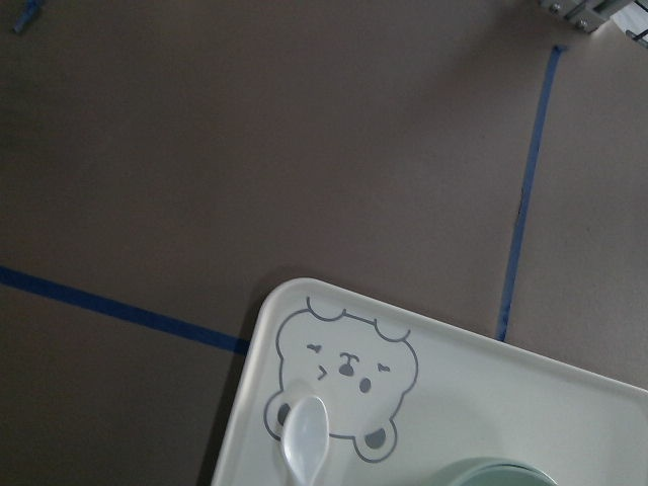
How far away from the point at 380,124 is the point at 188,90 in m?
0.150

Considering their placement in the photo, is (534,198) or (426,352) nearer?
(426,352)

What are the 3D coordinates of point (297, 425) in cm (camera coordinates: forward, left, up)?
(31.8, 1.8, -12.2)

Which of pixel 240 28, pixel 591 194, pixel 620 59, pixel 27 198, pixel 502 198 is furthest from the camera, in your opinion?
pixel 620 59

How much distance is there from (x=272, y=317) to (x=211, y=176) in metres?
0.110

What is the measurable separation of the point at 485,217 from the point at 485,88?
11.8 centimetres

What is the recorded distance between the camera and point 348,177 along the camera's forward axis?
369mm

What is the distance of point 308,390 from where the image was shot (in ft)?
1.091

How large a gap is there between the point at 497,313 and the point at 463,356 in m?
0.050

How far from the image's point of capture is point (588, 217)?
43.6 centimetres

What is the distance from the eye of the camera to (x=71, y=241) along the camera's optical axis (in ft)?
1.000

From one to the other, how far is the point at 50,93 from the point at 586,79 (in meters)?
0.467

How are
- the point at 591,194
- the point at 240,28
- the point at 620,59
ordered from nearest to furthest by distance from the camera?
the point at 240,28 → the point at 591,194 → the point at 620,59

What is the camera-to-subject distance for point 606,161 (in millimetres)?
453

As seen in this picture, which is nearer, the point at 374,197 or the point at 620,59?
the point at 374,197

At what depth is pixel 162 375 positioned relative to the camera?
30.8 centimetres

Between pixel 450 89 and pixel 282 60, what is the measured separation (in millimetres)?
148

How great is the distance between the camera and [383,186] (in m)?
0.377

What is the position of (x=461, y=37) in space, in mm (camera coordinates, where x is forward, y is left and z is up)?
(420, -122, 186)

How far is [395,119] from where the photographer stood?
0.389m

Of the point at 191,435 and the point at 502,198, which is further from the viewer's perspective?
the point at 502,198

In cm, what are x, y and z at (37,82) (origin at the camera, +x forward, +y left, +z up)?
(31.1, 19.0, 10.8)

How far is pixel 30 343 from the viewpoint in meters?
0.289
